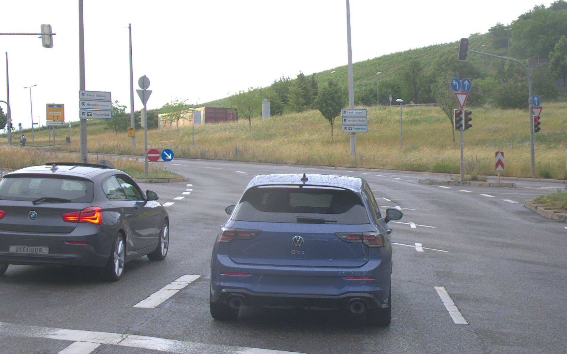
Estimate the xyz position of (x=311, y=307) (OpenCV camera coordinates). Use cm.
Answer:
(26, 117, 889)

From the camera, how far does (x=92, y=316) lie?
10032mm

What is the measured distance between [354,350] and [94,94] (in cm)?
4868

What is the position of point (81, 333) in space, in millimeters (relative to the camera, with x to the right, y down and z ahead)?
(-1793, 1426, 9080)

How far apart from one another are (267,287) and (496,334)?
2376 mm

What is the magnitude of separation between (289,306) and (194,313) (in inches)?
74.1

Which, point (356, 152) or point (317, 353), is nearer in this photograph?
point (317, 353)

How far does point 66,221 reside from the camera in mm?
11850

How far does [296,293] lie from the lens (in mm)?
8855

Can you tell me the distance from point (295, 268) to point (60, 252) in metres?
3.83

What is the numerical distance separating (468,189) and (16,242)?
27324mm

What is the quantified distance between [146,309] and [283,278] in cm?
228

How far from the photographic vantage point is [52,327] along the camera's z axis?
9.28m

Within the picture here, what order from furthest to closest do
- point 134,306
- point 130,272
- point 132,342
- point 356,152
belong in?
point 356,152
point 130,272
point 134,306
point 132,342

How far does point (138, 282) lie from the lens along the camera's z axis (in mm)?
12784

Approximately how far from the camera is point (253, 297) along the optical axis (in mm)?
8846

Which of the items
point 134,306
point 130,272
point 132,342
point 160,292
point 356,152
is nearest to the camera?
point 132,342

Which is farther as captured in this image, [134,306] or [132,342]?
[134,306]

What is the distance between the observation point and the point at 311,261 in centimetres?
893

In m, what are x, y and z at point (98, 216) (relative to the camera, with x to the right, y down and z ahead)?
(-2.16, 0.51, 11.98)

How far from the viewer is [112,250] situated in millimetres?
12006

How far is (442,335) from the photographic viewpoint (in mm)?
9572
